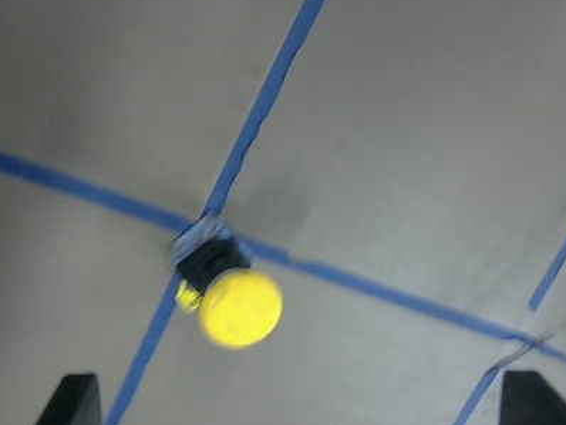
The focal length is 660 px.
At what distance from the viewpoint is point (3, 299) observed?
0.340 m

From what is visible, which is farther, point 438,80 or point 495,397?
point 495,397

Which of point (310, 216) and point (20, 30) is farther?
point (310, 216)

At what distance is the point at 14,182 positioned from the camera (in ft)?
1.060

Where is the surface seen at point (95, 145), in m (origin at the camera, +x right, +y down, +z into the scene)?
(-0.094, -0.034, 0.329)

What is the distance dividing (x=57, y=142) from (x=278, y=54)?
0.120 m

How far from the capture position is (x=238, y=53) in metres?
0.336

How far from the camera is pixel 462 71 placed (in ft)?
1.242

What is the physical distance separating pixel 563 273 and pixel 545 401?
0.357 meters

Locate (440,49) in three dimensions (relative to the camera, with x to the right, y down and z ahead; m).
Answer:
(0.086, -0.089, 0.370)

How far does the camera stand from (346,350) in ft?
1.364

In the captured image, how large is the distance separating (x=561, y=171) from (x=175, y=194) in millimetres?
241

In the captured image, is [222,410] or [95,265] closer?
[95,265]

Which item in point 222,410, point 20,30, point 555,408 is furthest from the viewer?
point 222,410

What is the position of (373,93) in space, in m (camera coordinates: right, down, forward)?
(0.049, -0.065, 0.366)

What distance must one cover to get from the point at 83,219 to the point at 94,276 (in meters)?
0.033

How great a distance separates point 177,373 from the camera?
385 mm

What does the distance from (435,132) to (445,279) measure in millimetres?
96

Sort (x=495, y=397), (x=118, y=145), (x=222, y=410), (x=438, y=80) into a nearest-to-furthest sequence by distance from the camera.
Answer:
1. (x=118, y=145)
2. (x=438, y=80)
3. (x=222, y=410)
4. (x=495, y=397)

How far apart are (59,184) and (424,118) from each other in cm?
20.4

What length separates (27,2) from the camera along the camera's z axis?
0.982 ft

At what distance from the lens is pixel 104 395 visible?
37.3cm

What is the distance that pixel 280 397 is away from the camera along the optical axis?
0.412m
